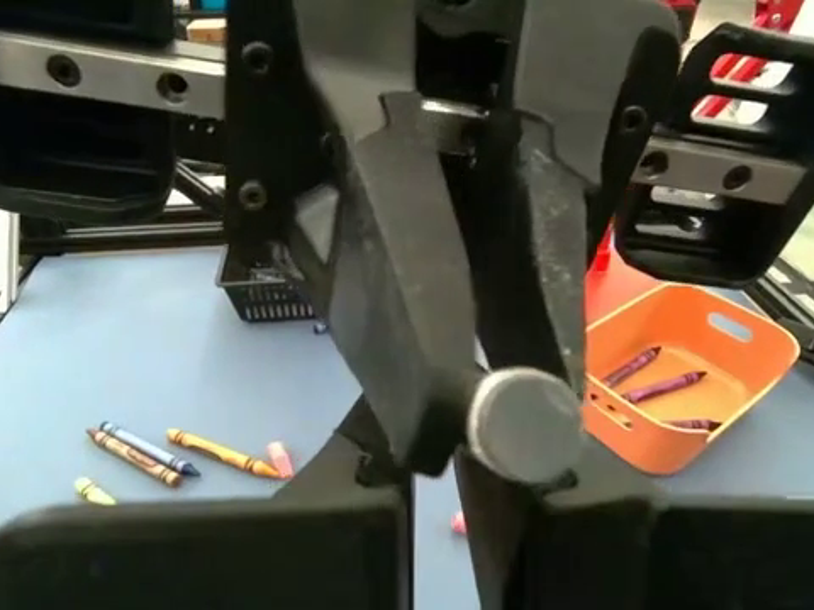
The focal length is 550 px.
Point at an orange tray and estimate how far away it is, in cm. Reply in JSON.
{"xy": [721, 339], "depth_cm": 43.2}
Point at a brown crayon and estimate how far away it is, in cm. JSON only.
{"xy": [111, 443], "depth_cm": 39.2}
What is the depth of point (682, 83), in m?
0.118
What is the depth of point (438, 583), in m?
0.313
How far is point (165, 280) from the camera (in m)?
0.569
